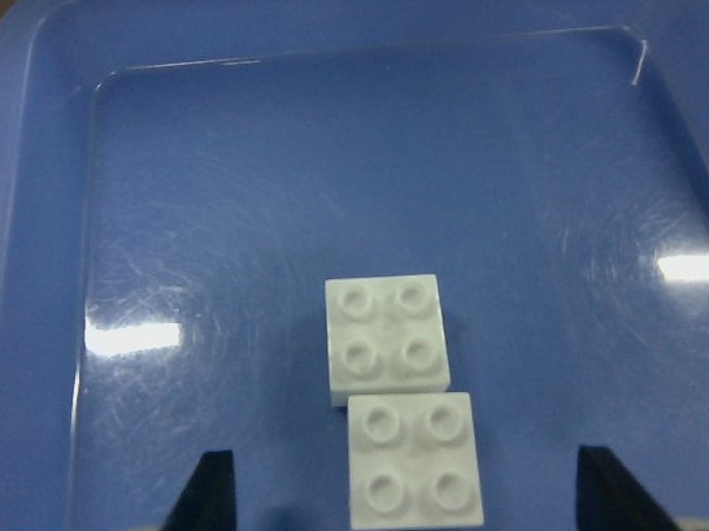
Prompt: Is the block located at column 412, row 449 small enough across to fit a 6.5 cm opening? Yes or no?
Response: yes

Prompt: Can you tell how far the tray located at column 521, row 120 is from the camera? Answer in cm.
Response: The depth is 22.2 cm.

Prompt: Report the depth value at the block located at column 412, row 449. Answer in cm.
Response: The camera is 15.0 cm from the block located at column 412, row 449.

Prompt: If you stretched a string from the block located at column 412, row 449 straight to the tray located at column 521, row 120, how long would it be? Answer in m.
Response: Somewhere around 0.130 m.

